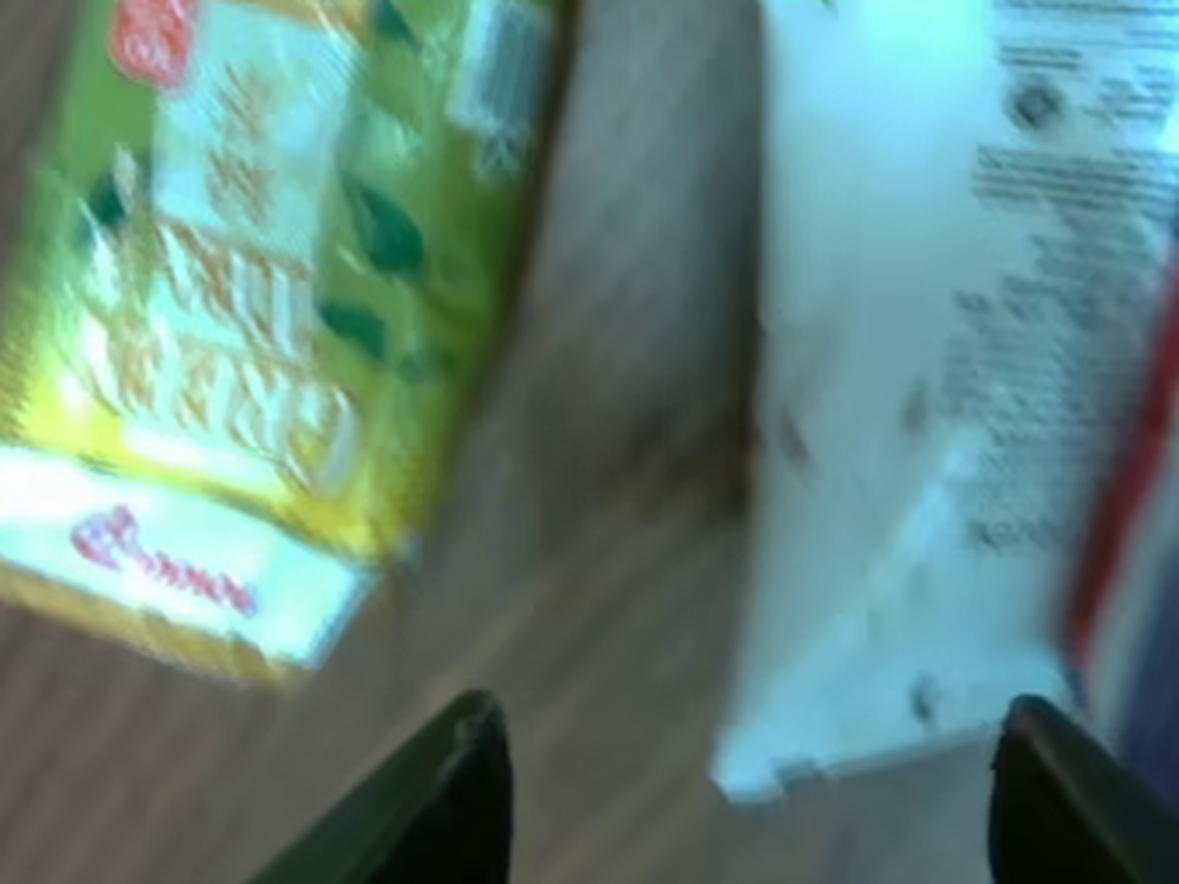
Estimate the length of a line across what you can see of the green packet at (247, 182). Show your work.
Actual size ≈ 6.9 cm
Edges: (47, 137), (517, 244)
Size in the image = √((517 - 47)² + (244 - 137)²) = 482 px
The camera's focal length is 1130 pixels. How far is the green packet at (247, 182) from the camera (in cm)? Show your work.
Distance = focal length × actual size / size in the image = 1130 × 6.9 / 482 = 16.2 cm
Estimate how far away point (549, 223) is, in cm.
19.4
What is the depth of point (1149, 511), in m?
0.152
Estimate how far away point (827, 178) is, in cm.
16.4
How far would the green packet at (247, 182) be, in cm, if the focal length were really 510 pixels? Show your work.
Distance = focal length × actual size / size in the image = 510 × 6.9 / 482 = 7.3 cm
